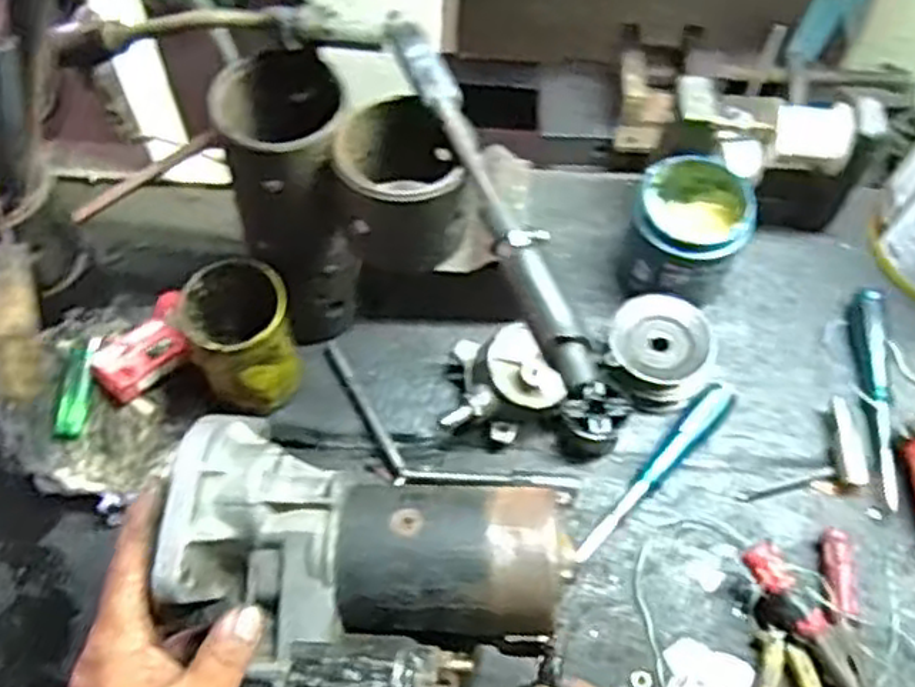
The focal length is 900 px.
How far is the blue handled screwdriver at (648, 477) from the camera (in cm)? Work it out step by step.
Opposite edges: (730, 387), (573, 559)
Real size across the line of sight ~ 17.4 cm
Size in pixels = sqrt((730 - 573)**2 + (559 - 387)**2) = 233 px
Distance from the camera = focal length * real size / size in pixels = 900 * 17.4 / 233 = 67.2 cm
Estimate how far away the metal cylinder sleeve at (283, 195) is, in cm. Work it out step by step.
Opposite edges: (261, 50), (341, 332)
Real size across the line of sight ~ 22.1 cm
Size in pixels = sqrt((341 - 261)**2 + (332 - 50)**2) = 293 px
Distance from the camera = focal length * real size / size in pixels = 900 * 22.1 / 293 = 67.9 cm
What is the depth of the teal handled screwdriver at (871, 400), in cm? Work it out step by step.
Opposite edges: (862, 288), (885, 515)
Real size across the line of sight ~ 17.7 cm
Size in pixels = sqrt((885 - 862)**2 + (515 - 288)**2) = 228 px
Distance from the camera = focal length * real size / size in pixels = 900 * 17.7 / 228 = 69.9 cm
